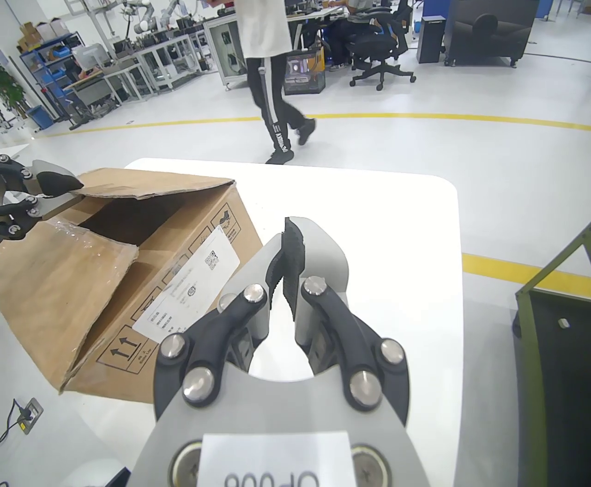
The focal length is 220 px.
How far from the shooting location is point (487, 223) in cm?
105.2

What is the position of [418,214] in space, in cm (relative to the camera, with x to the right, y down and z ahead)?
(22.2, -3.6, 38.2)

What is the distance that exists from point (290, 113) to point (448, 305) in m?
1.58

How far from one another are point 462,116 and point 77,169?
13.362 feet

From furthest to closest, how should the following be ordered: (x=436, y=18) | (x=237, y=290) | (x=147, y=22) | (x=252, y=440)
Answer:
(x=147, y=22)
(x=436, y=18)
(x=237, y=290)
(x=252, y=440)

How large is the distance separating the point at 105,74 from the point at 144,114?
171.9 cm

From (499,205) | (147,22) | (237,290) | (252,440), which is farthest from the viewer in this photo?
(147,22)

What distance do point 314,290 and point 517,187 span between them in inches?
66.62

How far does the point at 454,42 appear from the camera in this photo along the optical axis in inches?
89.02

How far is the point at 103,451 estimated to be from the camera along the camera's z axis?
0.24m

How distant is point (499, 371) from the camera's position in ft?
2.19

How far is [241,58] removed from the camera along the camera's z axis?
300.0cm

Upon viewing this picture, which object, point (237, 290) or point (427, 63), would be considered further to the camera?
point (427, 63)

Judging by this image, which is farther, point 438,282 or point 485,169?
point 485,169

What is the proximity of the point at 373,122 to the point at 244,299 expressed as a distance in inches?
85.67

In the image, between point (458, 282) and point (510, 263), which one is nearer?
point (458, 282)

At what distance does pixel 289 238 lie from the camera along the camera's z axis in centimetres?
11.4

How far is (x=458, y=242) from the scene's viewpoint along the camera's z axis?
0.33 metres

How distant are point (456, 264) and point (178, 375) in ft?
1.21

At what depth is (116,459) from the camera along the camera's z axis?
23.5 cm

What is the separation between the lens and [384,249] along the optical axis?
35.1cm

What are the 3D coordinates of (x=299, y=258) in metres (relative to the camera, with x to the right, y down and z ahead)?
(0.004, 0.011, 0.102)

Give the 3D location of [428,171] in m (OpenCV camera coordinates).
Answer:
(0.873, -0.400, 1.371)
